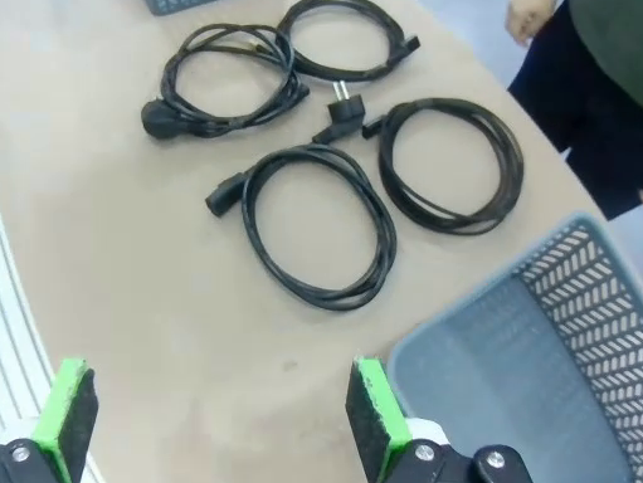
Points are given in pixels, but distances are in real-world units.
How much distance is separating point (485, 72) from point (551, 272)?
29.6cm

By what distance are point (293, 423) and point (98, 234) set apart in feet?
0.81

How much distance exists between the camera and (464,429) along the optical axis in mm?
372

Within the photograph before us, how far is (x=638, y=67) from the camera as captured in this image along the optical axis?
1.742ft

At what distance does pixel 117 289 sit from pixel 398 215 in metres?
0.27

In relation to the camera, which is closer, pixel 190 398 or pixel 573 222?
pixel 573 222

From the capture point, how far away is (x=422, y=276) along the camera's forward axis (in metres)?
0.43

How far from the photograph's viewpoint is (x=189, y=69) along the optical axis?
484 millimetres

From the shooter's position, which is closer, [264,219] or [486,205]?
[264,219]

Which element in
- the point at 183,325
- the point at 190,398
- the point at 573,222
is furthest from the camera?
the point at 183,325

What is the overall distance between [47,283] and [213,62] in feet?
1.00

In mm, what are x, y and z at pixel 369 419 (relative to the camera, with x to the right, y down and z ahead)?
(12, 43, 106)

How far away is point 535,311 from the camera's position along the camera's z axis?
424 millimetres

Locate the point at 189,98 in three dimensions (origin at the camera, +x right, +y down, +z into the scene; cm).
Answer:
(-14.2, -15.5, 46.8)

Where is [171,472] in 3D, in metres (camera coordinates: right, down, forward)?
(-0.119, 0.188, 0.326)

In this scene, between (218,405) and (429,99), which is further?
(429,99)

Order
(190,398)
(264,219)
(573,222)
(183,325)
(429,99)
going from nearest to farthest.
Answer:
(573,222) < (190,398) < (183,325) < (264,219) < (429,99)

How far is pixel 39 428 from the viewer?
0.08 m

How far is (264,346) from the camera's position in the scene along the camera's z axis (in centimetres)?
37.9

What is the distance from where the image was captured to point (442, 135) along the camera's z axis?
1.628ft

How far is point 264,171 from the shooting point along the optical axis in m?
0.43

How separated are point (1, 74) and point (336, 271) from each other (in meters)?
0.48

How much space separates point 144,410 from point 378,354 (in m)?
0.20
